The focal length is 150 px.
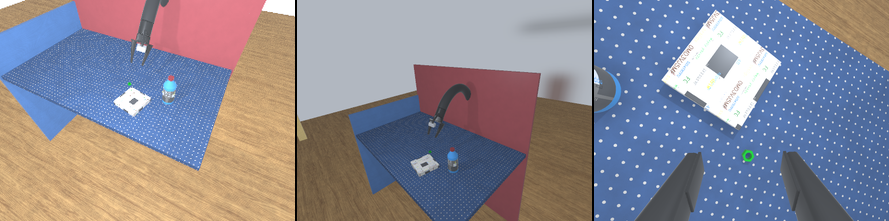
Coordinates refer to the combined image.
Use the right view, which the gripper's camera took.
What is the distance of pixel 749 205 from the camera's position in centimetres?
28.5

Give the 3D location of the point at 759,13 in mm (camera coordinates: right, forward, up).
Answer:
(37, 307, 196)

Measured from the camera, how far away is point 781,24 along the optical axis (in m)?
0.32

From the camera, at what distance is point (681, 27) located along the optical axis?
0.878 ft

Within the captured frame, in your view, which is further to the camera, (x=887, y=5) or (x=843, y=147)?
(x=887, y=5)

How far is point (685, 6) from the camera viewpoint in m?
0.27

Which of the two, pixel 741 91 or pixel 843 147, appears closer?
pixel 741 91

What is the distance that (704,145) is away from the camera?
269 mm

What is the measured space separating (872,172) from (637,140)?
0.51 metres

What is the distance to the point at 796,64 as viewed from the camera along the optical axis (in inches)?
12.75

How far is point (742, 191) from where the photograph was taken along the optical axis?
28.3 centimetres

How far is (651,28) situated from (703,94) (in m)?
0.14

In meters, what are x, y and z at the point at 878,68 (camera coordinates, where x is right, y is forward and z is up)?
(0.346, 0.384, 0.105)

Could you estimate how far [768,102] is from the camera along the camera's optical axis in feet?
1.00

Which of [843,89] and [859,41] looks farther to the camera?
[859,41]

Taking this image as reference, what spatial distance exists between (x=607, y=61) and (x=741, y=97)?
0.22 meters

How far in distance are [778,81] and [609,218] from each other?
364mm
